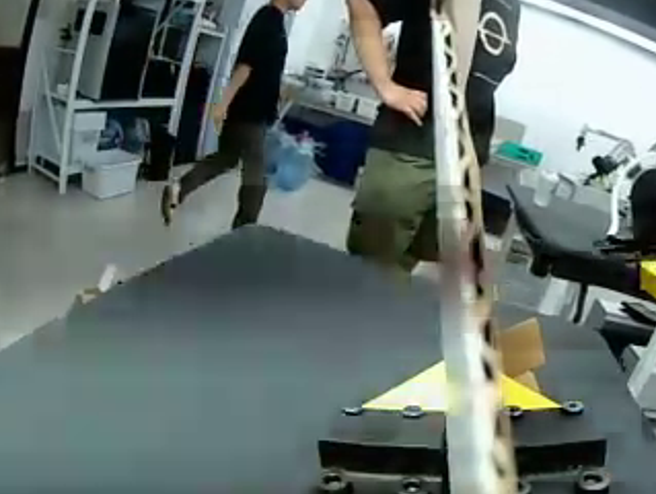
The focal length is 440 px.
lens-to-surface at (321,23) distance = 4.87 m
lens-to-surface at (245,492) distance = 0.29 m
lens-to-surface at (387,243) distance = 1.21 m
lens-to-surface at (352,346) distance = 0.51 m
lens-to-surface at (163,392) distance = 0.37 m
lens-to-surface at (525,56) distance = 4.18 m
the surface at (533,31) depth (from camera) = 4.09 m
Euclidean the surface at (387,243)–the surface at (245,492) = 0.97 m
